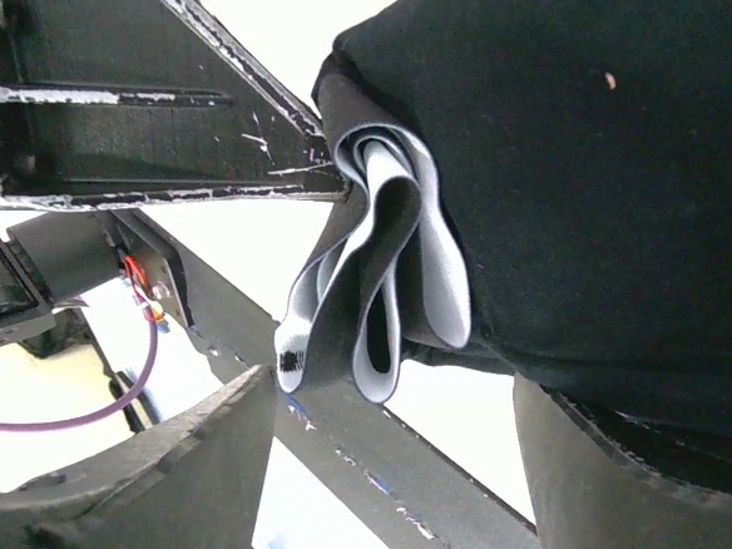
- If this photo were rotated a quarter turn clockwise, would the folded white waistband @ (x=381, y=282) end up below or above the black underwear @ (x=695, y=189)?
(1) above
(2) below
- 1
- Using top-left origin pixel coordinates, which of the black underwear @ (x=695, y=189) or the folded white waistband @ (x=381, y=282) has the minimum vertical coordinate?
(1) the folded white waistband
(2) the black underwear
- 2
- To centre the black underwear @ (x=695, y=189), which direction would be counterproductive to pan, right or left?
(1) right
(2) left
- 2
